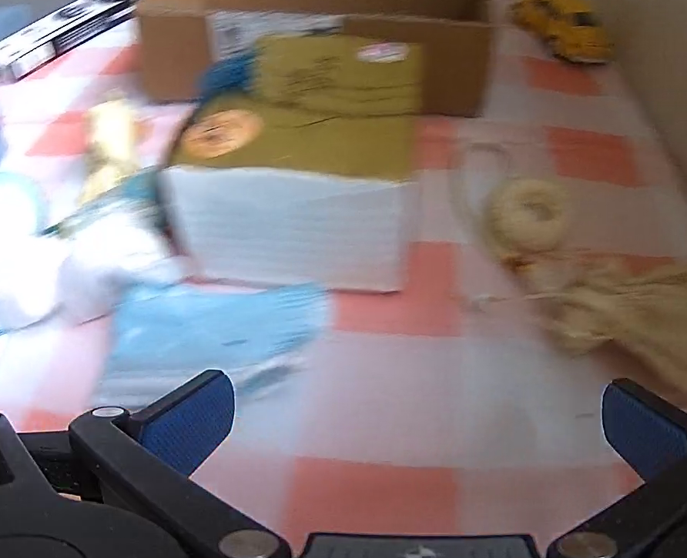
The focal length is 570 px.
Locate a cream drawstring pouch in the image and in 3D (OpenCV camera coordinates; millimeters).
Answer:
(656, 309), at (112, 12, 186)

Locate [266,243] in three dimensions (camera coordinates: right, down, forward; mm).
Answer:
(-31, -14, 229)

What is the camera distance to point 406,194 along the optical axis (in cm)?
20.5

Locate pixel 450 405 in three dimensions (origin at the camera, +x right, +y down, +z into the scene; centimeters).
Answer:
(3.8, 4.6, 20.3)

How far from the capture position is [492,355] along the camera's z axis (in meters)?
0.218

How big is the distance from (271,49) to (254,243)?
0.380ft

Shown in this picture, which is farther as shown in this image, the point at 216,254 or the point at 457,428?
the point at 216,254

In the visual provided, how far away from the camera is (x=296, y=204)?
0.214 metres

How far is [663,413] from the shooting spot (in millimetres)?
96

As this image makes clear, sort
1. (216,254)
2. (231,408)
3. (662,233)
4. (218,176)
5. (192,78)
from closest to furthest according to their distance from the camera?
(231,408) → (218,176) → (216,254) → (662,233) → (192,78)

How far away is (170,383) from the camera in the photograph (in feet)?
0.624

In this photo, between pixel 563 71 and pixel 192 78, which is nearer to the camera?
pixel 192 78

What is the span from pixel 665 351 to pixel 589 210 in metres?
0.116

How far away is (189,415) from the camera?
0.113 metres

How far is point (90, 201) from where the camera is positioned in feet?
0.860

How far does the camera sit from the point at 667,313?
0.600 feet

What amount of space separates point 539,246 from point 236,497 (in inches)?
6.50

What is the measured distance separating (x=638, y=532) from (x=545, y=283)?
0.197 metres
